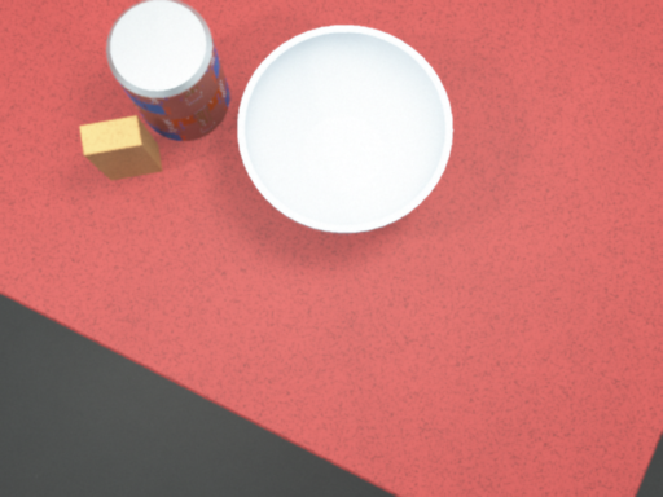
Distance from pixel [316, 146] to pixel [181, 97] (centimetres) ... 13.3
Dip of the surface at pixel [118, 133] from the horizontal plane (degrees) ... 0
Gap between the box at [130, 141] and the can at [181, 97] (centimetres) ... 0.7
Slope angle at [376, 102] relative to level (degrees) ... 45
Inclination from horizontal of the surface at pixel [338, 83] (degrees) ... 48
